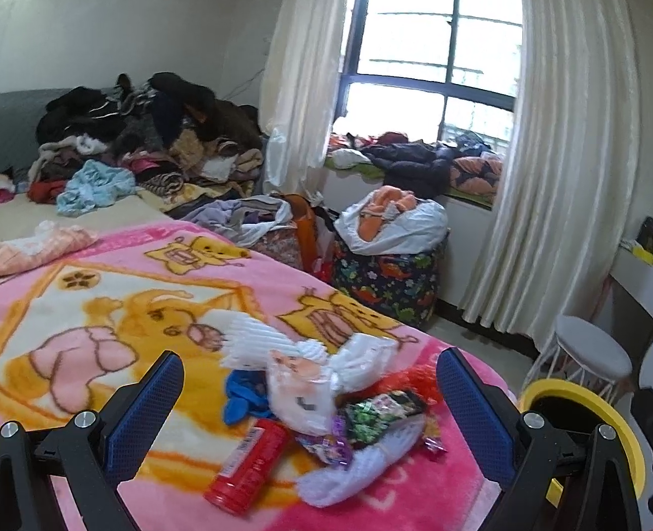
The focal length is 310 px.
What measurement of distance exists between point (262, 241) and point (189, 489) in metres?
1.276

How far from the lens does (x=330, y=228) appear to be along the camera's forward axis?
1838 mm

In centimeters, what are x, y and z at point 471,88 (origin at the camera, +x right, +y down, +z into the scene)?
(111.0, -132.3, 186.7)

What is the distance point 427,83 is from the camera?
2046 mm

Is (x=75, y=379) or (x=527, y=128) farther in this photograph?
(x=527, y=128)

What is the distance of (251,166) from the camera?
1.808 m

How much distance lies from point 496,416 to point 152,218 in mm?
1056

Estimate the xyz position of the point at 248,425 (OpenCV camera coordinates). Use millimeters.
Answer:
(-73, 154, 265)

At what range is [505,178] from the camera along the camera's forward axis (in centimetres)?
118.8

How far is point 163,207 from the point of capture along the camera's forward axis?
56.15 inches

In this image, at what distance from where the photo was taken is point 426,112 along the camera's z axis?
212.8 centimetres

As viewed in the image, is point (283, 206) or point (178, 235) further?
point (283, 206)

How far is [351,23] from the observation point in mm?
2212

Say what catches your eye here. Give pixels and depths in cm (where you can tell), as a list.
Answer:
- red cylindrical can (249, 463): 20.2 cm
- white plastic bag (301, 388): 23.0 cm
- pink blanket (54, 313): 33.6 cm
- window ledge (478, 197)
- blue scrap (243, 395): 27.3 cm

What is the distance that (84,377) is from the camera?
24.7 cm

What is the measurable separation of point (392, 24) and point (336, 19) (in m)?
1.013

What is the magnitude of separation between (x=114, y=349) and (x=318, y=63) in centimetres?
182.1

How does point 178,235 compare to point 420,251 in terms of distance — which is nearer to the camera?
point 178,235
